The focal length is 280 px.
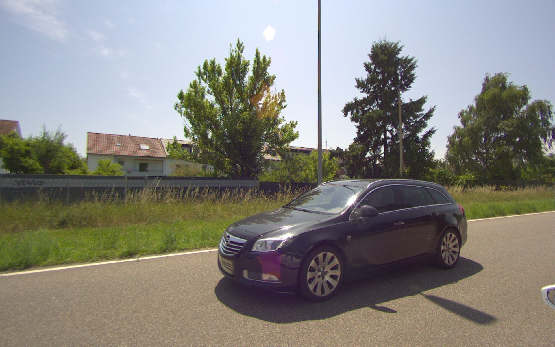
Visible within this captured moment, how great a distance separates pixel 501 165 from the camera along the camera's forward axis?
1467 inches

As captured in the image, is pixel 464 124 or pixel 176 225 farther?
pixel 464 124

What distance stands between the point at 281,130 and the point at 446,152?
29.3m

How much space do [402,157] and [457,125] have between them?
14475 mm

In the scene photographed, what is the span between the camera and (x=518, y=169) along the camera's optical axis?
37.4 m

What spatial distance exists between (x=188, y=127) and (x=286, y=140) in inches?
277

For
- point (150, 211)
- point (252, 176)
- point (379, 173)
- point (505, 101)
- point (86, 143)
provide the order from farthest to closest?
point (86, 143), point (505, 101), point (379, 173), point (252, 176), point (150, 211)

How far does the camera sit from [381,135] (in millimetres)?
32853

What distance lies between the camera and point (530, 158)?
35934 mm

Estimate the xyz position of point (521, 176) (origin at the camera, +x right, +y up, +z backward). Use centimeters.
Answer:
(3499, -9, -4113)

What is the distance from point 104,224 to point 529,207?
19.3 meters

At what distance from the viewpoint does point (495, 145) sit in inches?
1510

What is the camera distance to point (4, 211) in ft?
25.5

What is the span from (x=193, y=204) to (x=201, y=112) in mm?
9541

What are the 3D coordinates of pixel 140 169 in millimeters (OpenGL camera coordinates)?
(-21391, 949, -43838)

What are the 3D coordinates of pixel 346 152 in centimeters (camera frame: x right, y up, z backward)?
(787, 261, -3368)

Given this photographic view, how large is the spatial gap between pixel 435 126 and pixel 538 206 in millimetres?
16087

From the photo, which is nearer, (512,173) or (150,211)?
(150,211)

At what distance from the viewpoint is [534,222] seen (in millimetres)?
9815

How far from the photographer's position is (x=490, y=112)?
32700mm

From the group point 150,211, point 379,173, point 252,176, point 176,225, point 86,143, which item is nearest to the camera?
point 176,225

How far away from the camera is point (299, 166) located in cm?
2298

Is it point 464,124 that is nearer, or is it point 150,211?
point 150,211
